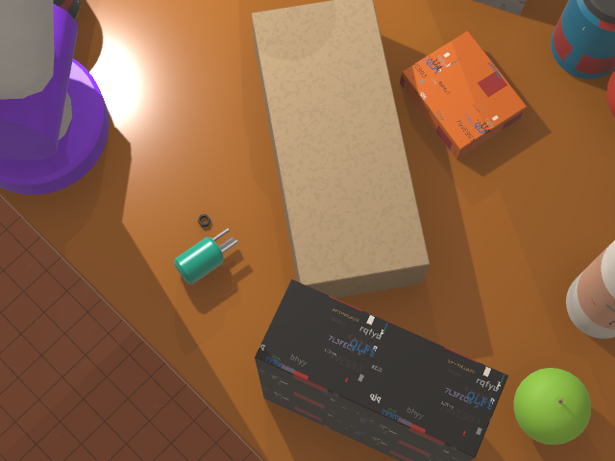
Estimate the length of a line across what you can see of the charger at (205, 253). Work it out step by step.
Actual span ~ 2.5 cm
Endpoints: (198, 243), (215, 267)
Span in pixels = sqrt((215 - 198)**2 + (267 - 243)**2) = 29 px
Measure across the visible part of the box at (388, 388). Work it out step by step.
Actual span ~ 15.6 cm
Endpoints: (266, 334), (485, 432)
Span in pixels = sqrt((485 - 266)**2 + (432 - 334)**2) = 240 px
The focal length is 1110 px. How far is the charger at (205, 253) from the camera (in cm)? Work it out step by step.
Depth = focal length * actual span / span in pixels = 1110 * 2.5 / 29 = 95.7 cm
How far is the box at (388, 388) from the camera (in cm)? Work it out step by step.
Depth = focal length * actual span / span in pixels = 1110 * 15.6 / 240 = 72.2 cm
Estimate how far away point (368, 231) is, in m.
0.90
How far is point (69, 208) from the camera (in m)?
0.97
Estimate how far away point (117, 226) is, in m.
0.97
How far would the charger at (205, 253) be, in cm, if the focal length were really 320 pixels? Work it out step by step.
Depth = focal length * actual span / span in pixels = 320 * 2.5 / 29 = 27.6 cm
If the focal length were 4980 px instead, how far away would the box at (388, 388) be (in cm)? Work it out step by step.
Depth = focal length * actual span / span in pixels = 4980 * 15.6 / 240 = 323.7 cm
